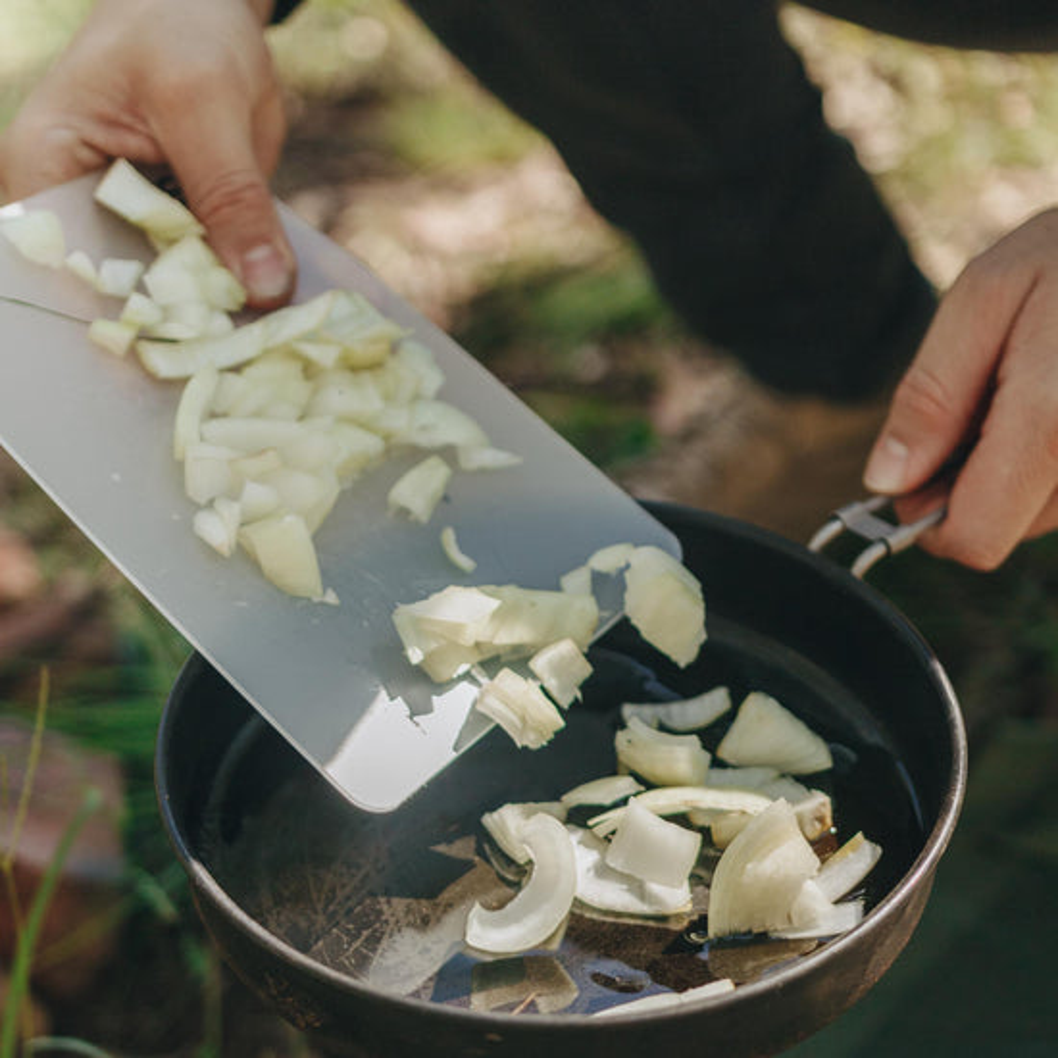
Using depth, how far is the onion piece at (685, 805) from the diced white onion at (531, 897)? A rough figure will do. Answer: 4cm
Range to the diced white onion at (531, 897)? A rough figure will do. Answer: 38cm
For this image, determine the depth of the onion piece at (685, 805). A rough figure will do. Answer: 40cm
